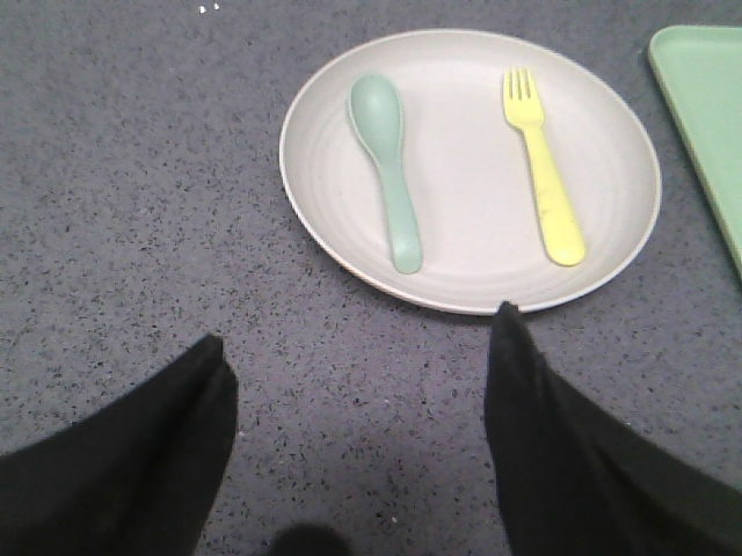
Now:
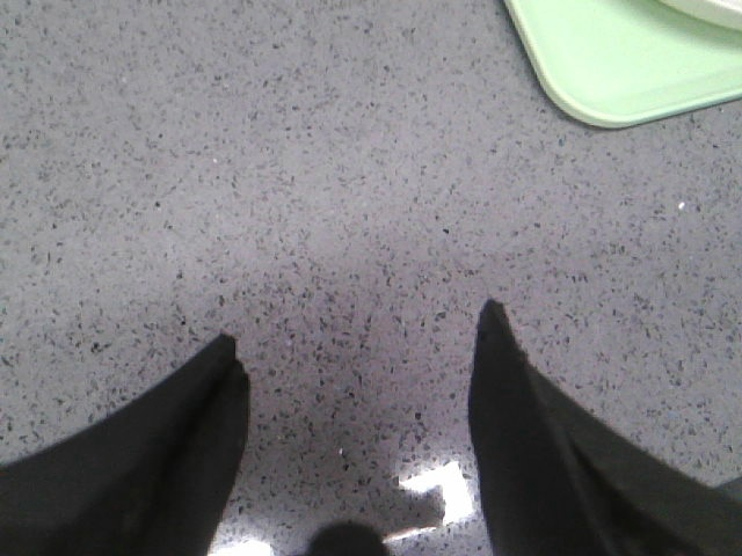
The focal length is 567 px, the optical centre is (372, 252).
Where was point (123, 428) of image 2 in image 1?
on the gripper
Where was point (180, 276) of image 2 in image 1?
[426, 367]
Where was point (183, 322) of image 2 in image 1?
[424, 403]
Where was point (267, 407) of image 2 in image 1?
[480, 492]
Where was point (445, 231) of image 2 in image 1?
[649, 389]
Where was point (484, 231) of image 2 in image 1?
[684, 398]
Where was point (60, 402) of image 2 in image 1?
[325, 438]
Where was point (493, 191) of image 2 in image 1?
[695, 367]
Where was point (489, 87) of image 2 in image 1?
[698, 282]
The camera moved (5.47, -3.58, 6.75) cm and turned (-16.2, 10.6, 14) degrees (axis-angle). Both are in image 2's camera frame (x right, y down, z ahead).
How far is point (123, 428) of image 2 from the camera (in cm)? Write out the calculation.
Same point in image 1: it moves with the camera, so can't triangulate
Depth ≈ 8.0 cm
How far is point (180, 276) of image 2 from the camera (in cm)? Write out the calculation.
Same point in image 1: (426, 367)
Lens distortion: small
With the camera's turn undone = (426, 367) rotated by (16.2, -10.6, -14) degrees = (327, 203)
Parallax in x = 327 - 180 = 147 px
Pixels from centre = 327 - 372 = -45 px
Depth = (focal length × move right - pixels from centre × move ahead) / parallax = (567 × 5.47 - (-45) × 6.75) / 147 = (3101.49 - (-303.75)) / 147 = 3405.24 / 147 = 23.2 cm
